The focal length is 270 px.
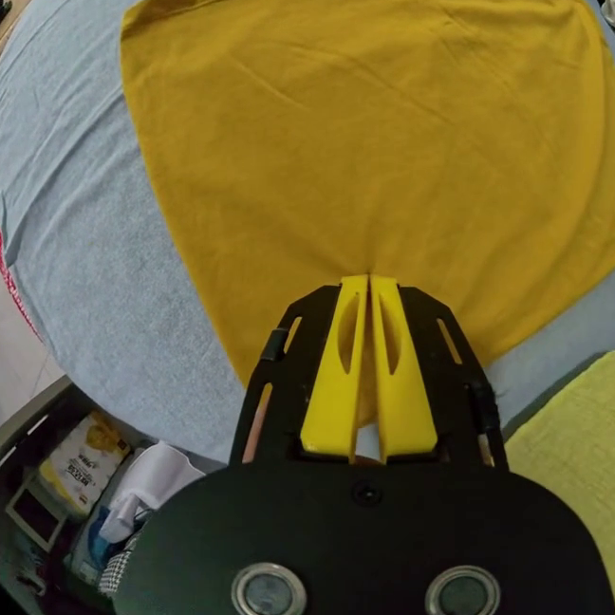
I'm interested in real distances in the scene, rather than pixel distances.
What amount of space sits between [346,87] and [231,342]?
21.2 cm

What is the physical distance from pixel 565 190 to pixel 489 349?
18.9cm

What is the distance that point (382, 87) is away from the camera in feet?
0.513

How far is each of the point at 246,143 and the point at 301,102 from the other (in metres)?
0.050

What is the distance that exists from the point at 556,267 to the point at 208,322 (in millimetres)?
333

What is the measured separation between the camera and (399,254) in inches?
7.45

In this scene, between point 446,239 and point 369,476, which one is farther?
point 446,239

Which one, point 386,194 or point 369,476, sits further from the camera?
point 386,194

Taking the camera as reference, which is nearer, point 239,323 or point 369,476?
point 369,476

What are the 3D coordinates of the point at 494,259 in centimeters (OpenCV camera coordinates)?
(15.9, -4.0, 18.8)

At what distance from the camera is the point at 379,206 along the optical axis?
0.181 metres

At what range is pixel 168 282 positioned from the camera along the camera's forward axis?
0.206 meters

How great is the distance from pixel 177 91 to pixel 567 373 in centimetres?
52.3

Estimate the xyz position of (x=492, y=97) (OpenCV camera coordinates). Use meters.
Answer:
(0.155, -0.190, 0.151)

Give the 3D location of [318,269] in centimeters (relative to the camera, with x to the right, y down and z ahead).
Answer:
(0.7, -2.8, 19.2)

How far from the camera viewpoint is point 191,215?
7.09 inches

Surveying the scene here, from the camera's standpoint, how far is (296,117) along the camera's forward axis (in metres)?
0.164

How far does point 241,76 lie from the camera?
156 mm

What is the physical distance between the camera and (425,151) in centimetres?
16.8

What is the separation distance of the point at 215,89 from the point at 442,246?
21.7 centimetres

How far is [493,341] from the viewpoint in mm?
206
